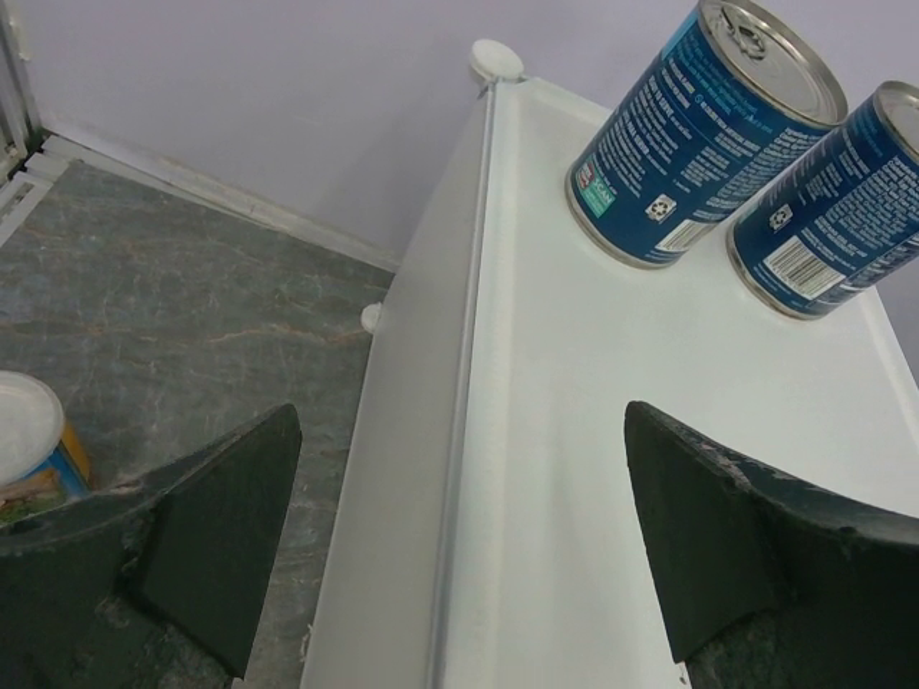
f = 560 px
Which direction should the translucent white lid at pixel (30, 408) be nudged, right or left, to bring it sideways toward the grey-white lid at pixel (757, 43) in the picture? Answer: right
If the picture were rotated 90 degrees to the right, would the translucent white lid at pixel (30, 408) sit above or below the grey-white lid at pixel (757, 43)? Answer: above
